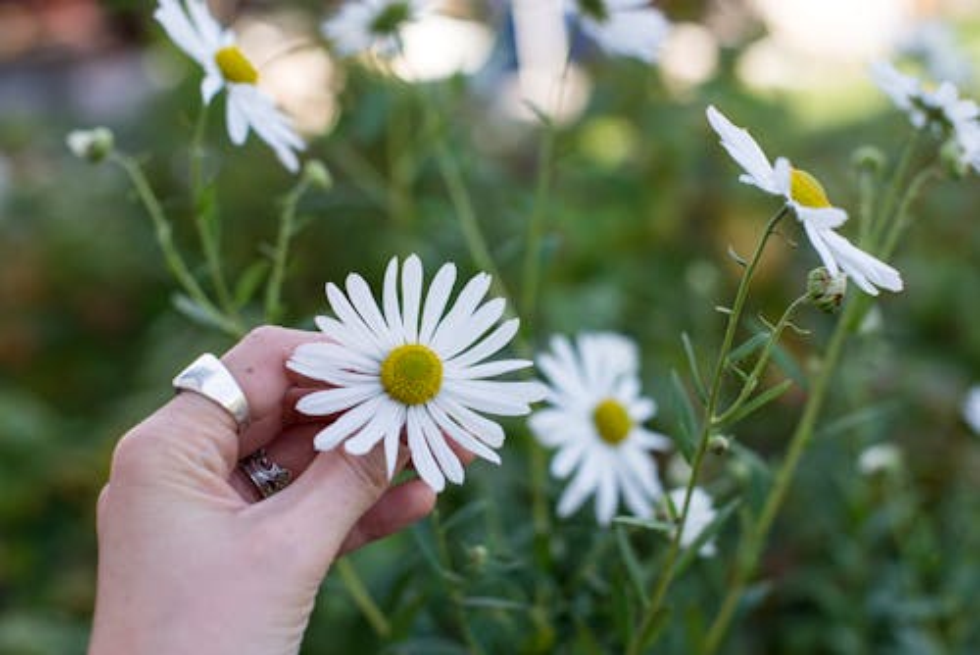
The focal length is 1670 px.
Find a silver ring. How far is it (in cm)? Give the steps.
Pixel: (214, 387)
Opposite edges: (191, 365), (247, 414)
Span in the image = sqrt((247 - 191)**2 + (414 - 365)**2) = 74 px
True span ~ 2.1 cm
Distance = focal length * true span / span in the image = 1670 * 2.1 / 74 = 47.4 cm
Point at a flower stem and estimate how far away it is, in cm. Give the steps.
Pixel: (208, 216)
Opposite edges: (202, 106), (228, 314)
Span in the image = sqrt((228 - 202)**2 + (314 - 106)**2) = 210 px
True span ~ 6.7 cm
Distance = focal length * true span / span in the image = 1670 * 6.7 / 210 = 53.3 cm
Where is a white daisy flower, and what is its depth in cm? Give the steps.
Pixel: (414, 371)
Opposite edges: (300, 346), (543, 397)
Span in the image = sqrt((543 - 300)**2 + (397 - 346)**2) = 248 px
True span ~ 6.8 cm
Distance = focal length * true span / span in the image = 1670 * 6.8 / 248 = 45.8 cm
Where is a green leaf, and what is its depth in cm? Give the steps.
Pixel: (683, 416)
Opposite edges: (675, 371), (690, 459)
Span in the image = sqrt((690 - 675)**2 + (459 - 371)**2) = 89 px
True span ~ 2.6 cm
Distance = focal length * true span / span in the image = 1670 * 2.6 / 89 = 48.8 cm
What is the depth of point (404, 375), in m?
0.452
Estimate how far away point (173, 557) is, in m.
0.430
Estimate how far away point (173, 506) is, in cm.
43.6
